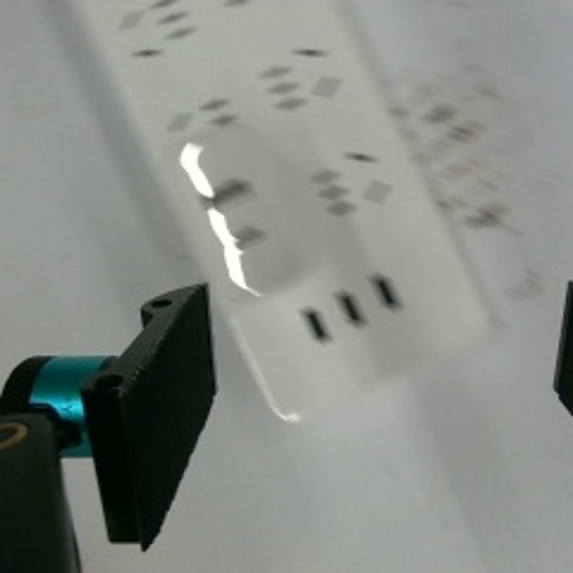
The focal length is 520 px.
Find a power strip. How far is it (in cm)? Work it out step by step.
Position in the image: (344, 287)
Opposite edges: (183, 216), (390, 114)
Size in the image = √((390 − 183)² + (216 − 114)²) = 231 px
Actual size ≈ 8.4 cm
Distance = focal length × actual size / size in the image = 520 × 8.4 / 231 = 18.9 cm
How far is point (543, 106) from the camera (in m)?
0.205
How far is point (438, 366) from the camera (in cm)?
21.4
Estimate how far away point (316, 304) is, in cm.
18.8
